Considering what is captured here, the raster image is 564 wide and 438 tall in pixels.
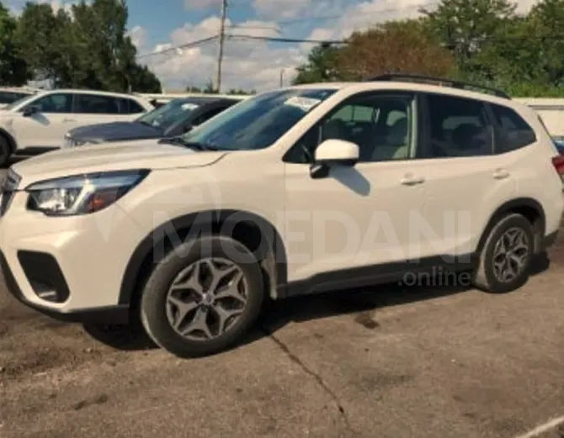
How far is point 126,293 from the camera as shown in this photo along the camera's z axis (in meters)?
3.77

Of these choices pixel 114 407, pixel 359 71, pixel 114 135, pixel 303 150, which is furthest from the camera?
pixel 359 71

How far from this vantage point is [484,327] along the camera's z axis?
4.81 meters

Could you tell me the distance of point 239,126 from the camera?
4.71 meters

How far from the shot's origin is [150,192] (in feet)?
12.3

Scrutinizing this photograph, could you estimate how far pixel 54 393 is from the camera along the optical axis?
3.57 m

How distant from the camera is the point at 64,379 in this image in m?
3.74

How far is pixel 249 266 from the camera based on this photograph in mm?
4102

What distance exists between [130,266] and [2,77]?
61.1 metres

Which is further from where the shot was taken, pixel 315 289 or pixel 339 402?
pixel 315 289

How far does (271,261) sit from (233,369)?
0.71 meters

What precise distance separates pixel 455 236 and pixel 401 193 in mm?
739

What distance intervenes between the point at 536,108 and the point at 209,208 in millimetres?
30925

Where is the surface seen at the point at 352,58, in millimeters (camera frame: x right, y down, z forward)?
(5594, -12797, 52969)

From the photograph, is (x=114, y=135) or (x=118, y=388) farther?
(x=114, y=135)

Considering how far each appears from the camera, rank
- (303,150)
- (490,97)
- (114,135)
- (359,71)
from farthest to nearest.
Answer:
(359,71) → (114,135) → (490,97) → (303,150)

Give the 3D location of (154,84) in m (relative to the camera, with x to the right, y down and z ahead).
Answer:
(-11.68, -12.34, 60.97)

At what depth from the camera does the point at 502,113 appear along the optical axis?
17.9ft

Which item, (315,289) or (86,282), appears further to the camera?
(315,289)

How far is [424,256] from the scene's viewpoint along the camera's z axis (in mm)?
4898

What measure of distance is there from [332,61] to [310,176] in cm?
6317

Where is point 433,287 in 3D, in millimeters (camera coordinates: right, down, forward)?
(1323, 594, 5793)

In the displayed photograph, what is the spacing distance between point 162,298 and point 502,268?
304cm
